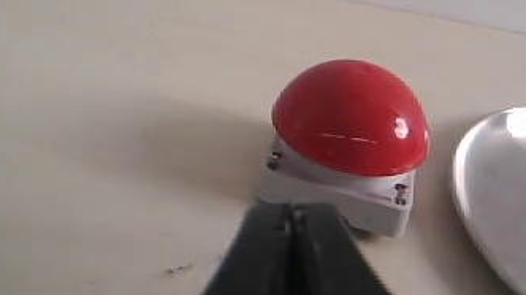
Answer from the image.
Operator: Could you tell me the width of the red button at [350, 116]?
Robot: roughly 7.5 centimeters
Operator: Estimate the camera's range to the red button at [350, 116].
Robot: Close to 36.1 centimeters.
